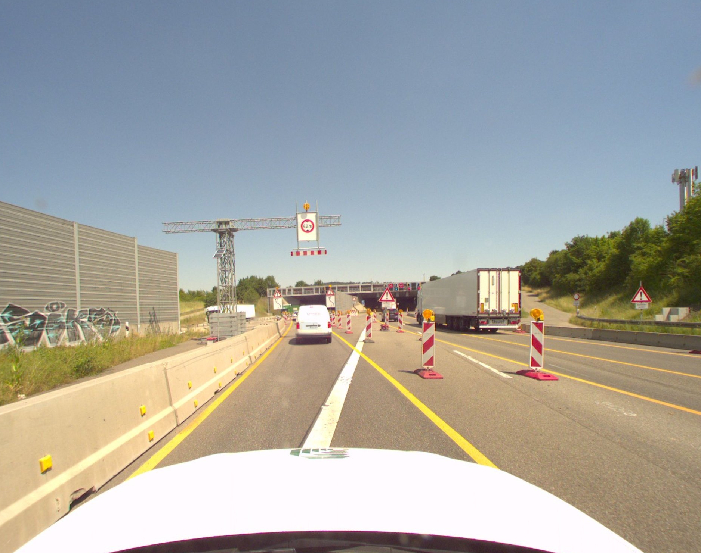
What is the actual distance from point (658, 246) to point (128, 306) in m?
52.4

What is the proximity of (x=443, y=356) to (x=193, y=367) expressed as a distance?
8.30m

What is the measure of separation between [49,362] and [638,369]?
14637 millimetres

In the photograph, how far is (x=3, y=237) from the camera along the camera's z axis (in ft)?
41.7

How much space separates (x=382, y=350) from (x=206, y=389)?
8461mm

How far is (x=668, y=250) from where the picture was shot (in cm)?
4079

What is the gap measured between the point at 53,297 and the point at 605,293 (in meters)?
69.5

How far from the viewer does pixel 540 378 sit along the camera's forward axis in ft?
26.8

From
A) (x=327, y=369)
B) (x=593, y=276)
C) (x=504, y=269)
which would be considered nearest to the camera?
(x=327, y=369)

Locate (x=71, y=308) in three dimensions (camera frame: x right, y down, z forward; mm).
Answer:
(-13023, 1432, 15554)

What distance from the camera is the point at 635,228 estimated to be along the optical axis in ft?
178

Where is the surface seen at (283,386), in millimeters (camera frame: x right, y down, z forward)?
(-1452, 2274, 7305)

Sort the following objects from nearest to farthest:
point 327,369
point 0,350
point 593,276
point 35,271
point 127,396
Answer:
1. point 127,396
2. point 327,369
3. point 0,350
4. point 35,271
5. point 593,276

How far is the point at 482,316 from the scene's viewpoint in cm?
2231

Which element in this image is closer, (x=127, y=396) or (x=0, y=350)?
(x=127, y=396)

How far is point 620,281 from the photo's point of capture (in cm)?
5971

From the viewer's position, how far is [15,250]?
13.1 m

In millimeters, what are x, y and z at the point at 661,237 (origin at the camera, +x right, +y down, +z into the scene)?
(34925, -4138, 45747)

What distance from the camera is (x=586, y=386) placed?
742cm

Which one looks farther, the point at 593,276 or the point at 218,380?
the point at 593,276

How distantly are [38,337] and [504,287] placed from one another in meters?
23.6

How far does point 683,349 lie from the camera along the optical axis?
570 inches

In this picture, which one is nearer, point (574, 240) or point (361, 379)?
point (361, 379)
